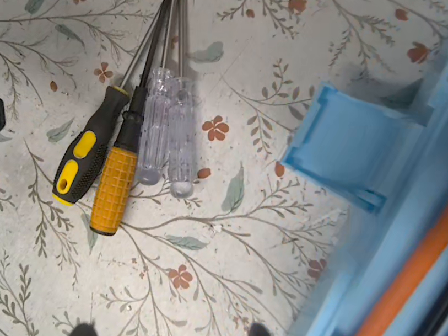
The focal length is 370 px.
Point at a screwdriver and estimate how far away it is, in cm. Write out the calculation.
Pixel: (80, 165)
Edges: (62, 203), (159, 9)
Span in pixels = sqrt((159 - 62)^2 + (203 - 9)^2) = 217 px
Actual span ≈ 14.6 cm
Distance from the camera = focal length * actual span / span in pixels = 370 * 14.6 / 217 = 24.9 cm
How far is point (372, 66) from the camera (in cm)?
23.1
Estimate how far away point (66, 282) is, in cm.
27.0
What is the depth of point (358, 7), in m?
0.236
